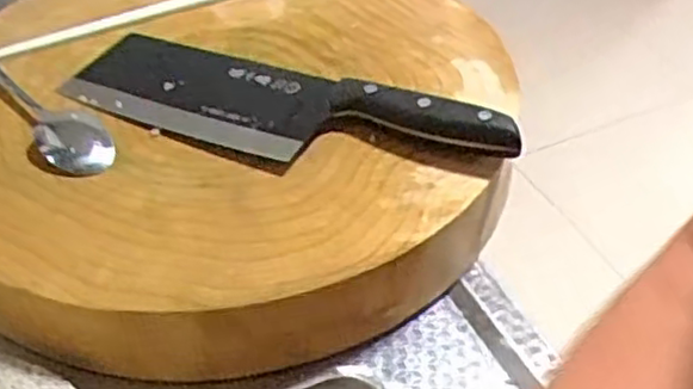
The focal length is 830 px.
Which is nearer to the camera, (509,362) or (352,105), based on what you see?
(509,362)

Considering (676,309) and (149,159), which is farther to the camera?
(149,159)

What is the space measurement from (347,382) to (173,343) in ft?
0.318

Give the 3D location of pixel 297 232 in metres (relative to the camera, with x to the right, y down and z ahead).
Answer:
(-0.026, 0.020, 0.450)

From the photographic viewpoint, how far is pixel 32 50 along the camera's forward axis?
1.771 ft

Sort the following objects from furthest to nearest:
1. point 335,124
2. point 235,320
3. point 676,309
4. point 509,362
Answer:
point 335,124, point 509,362, point 235,320, point 676,309

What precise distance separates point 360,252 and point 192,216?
0.095 metres

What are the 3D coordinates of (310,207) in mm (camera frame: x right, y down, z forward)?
(-20, 7, 463)

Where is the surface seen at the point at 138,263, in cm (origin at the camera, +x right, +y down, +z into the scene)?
(-10.6, 3.5, 42.5)

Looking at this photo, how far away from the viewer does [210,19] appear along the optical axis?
1.960 ft

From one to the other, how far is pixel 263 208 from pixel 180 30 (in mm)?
183

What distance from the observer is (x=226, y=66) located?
1.773ft

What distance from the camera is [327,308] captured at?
0.429m

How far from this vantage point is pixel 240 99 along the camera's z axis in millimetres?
514

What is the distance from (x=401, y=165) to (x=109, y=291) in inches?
7.07

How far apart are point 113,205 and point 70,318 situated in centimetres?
7.0

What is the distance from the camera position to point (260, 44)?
1.900 ft

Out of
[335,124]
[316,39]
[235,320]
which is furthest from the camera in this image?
[316,39]

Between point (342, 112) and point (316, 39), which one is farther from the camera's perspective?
point (316, 39)

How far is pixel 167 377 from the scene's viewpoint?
17.34 inches

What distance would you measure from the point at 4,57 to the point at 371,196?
260 millimetres

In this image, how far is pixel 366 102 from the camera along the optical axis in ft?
1.663

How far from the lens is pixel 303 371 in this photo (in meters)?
0.450
